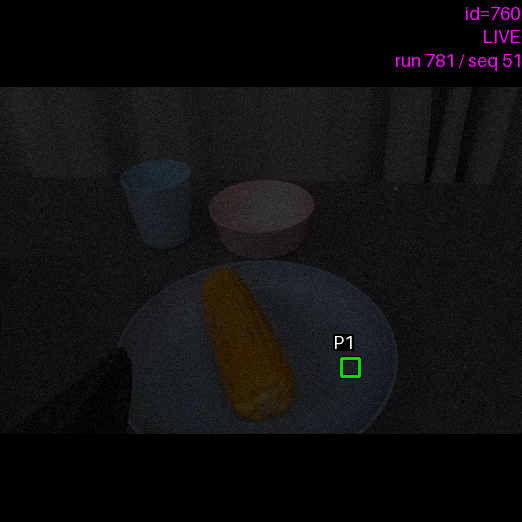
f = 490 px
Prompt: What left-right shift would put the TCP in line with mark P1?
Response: 1.6 inches to the right

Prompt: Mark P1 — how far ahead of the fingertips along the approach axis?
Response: 8.7 inches

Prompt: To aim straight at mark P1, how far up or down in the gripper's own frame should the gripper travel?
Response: 8.4 inches down

